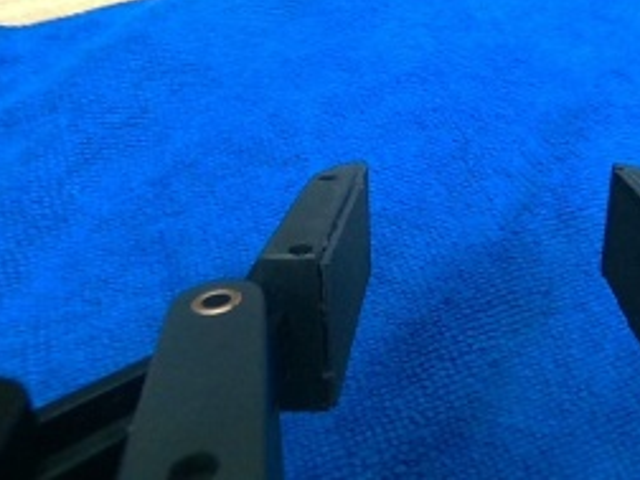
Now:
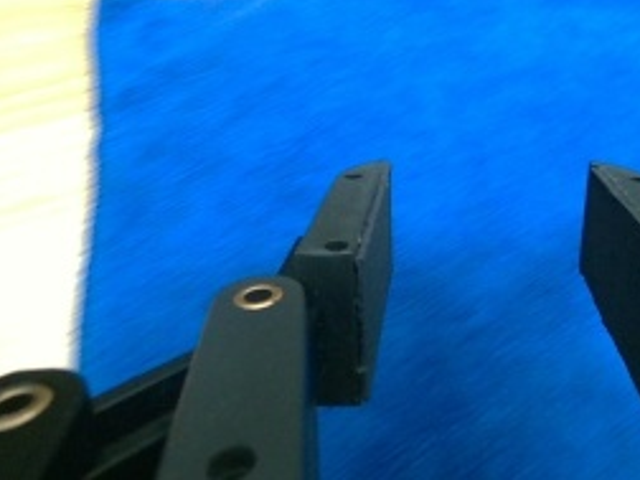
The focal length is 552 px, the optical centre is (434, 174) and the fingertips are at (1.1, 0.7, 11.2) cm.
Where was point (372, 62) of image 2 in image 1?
[248, 77]
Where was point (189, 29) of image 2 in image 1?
[40, 64]
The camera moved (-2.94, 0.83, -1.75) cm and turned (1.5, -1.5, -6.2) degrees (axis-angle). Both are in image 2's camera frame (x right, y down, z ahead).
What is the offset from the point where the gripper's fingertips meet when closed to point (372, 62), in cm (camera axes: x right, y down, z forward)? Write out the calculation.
In image 1: (248, 77)
Lens distortion: small
With the camera's turn undone = (248, 77) rotated by (-1.5, 1.5, 6.2) degrees = (275, 74)
Shift in x = 275 - 372 = -97 px
Pixels from centre = 275 - 434 = -159 px
Depth = (focal length × move right - pixels from centre × move ahead) / shift = (552 × (-2.94) - (-159) × (-1.75)) / (-97) = (-1622.88 - 278.25) / (-97) = -1901.13 / (-97) = 19.6 cm
Right of the camera = (x - centre x) × depth / focal length = (372 - 434) × 19.6 / 552 = -2.2 cm
Down from the camera = (y - centre y) × depth / focal length = (62 - 174) × 19.6 / 552 = -4.0 cm
From the fingertips = (right, down, depth) - fingertips = (-2.2, -4.0, 19.6) - (1.1, 0.7, 11.2) = (-3.3, -4.7, 8.4) cm
Between the fingers? no
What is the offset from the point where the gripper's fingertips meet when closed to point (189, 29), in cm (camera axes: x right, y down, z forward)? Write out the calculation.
In image 1: (40, 64)
Lens distortion: small
With the camera's turn undone = (40, 64) rotated by (-1.5, 1.5, 6.2) degrees = (77, 41)
Shift in x = 77 - 189 = -112 px
Pixels from centre = 77 - 434 = -357 px
Depth = (focal length × move right - pixels from centre × move ahead) / shift = (552 × (-2.94) - (-357) × (-1.75)) / (-112) = (-1622.88 - 624.75) / (-112) = -2247.63 / (-112) = 20.1 cm
Right of the camera = (x - centre x) × depth / focal length = (189 - 434) × 20.1 / 552 = -8.9 cm
Down from the camera = (y - centre y) × depth / focal length = (29 - 174) × 20.1 / 552 = -5.3 cm
From the fingertips = (right, down, depth) - fingertips = (-8.9, -5.3, 20.1) - (1.1, 0.7, 11.2) = (-10.0, -6.0, 8.9) cm
Between the fingers? no
